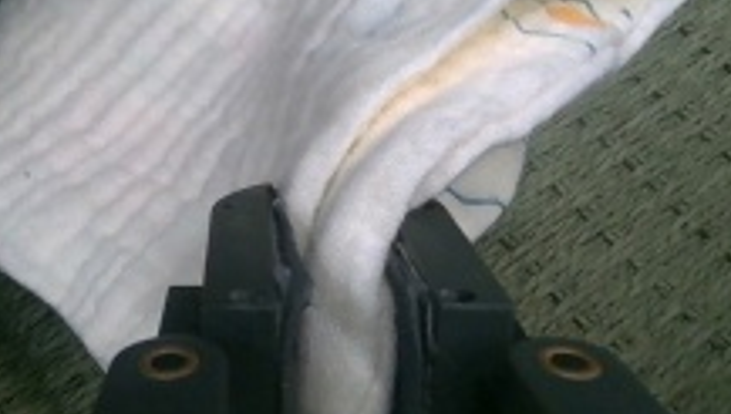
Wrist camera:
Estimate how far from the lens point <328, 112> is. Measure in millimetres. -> 106 millimeters or so.
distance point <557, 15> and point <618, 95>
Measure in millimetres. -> Straight line: 152 millimeters.
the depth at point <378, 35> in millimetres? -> Depth: 114 millimeters.
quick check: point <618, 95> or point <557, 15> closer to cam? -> That's point <557, 15>.
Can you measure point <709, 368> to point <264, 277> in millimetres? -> About 179 millimeters, straight-line.
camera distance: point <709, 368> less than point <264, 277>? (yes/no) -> No.
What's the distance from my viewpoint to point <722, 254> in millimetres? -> 237 millimeters, roughly.
